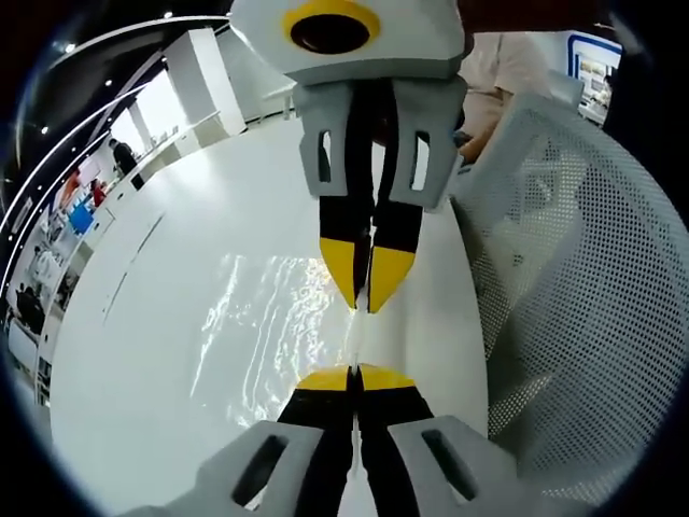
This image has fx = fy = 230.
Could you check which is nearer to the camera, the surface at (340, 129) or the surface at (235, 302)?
Looks like the surface at (340, 129).
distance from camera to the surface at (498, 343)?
0.143 m.
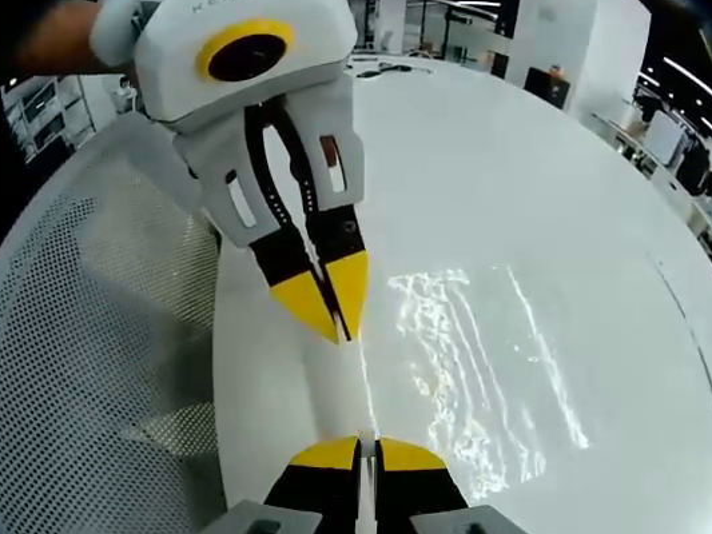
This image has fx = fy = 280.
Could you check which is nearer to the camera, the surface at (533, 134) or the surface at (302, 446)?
Looks like the surface at (302, 446).
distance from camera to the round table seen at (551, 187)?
0.340 m.
